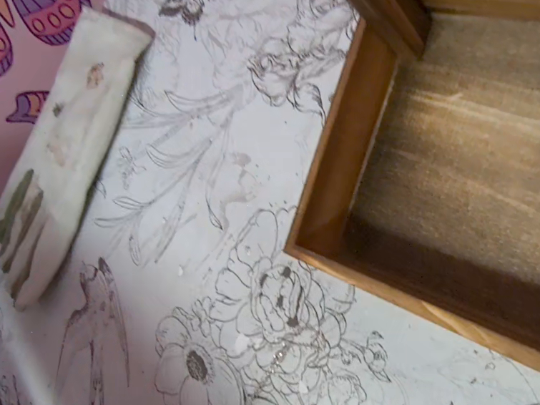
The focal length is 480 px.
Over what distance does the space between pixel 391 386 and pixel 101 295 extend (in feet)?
0.90

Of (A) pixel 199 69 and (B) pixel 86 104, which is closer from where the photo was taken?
(A) pixel 199 69

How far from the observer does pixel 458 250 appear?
22.2 centimetres

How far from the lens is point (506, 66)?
0.23 m

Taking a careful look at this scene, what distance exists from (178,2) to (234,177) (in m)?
0.18

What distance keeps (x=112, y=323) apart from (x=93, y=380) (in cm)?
4.5

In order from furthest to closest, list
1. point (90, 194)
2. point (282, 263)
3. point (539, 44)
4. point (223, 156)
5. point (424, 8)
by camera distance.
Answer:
1. point (90, 194)
2. point (223, 156)
3. point (282, 263)
4. point (424, 8)
5. point (539, 44)

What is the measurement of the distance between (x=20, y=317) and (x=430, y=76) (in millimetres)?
440

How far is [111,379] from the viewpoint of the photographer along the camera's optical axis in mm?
395

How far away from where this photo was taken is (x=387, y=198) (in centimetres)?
25.7

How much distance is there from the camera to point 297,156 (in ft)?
1.03

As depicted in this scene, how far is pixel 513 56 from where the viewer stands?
0.735 ft

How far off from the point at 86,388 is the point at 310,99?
0.28 meters

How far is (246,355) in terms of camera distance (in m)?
0.31

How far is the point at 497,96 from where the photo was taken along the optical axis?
0.23 metres

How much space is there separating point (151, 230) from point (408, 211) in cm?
22.2

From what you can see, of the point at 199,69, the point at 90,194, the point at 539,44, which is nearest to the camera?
the point at 539,44

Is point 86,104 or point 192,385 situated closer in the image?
point 192,385

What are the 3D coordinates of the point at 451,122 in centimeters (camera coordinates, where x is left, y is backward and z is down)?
(-9.5, -24.1, -3.9)

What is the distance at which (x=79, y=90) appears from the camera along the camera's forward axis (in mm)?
511

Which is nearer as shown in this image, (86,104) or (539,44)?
(539,44)

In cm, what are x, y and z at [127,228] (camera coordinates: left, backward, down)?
(10.9, -42.3, 2.1)

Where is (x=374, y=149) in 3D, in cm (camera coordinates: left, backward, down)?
(-6.1, -27.0, -2.8)
